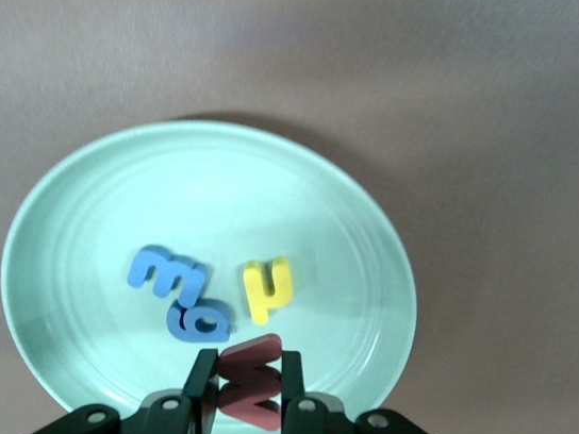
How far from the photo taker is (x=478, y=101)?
0.605 feet

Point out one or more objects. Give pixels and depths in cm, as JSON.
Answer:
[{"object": "yellow letter", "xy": [268, 287], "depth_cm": 21.2}]

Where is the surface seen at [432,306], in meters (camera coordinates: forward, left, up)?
(0.224, -0.077, -0.049)

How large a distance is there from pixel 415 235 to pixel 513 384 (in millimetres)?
121

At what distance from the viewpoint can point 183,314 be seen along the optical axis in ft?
0.708

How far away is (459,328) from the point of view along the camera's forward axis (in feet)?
0.754

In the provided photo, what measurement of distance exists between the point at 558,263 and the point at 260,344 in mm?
166

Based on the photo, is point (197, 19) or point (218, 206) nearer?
point (197, 19)

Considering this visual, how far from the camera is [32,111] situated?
18.5 cm

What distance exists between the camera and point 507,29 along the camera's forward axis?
6.85 inches

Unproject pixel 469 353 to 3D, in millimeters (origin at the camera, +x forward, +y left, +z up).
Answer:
(237, -103, -79)

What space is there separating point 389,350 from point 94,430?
5.82 inches

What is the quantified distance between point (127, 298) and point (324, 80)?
0.151m

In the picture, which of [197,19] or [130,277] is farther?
[130,277]

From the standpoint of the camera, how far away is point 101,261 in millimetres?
209

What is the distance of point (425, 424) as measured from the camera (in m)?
0.258

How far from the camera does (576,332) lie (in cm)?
23.1

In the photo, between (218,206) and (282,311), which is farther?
(282,311)
